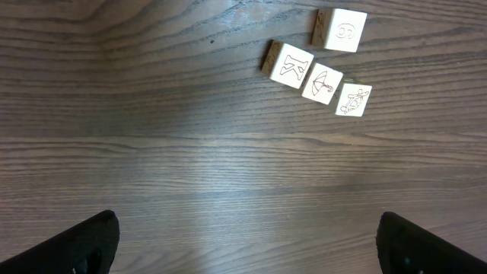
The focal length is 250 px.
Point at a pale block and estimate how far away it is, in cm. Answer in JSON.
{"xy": [286, 65], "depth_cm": 20.0}
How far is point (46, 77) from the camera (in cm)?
19.6
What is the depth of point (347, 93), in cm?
22.3
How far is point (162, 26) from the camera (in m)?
0.197
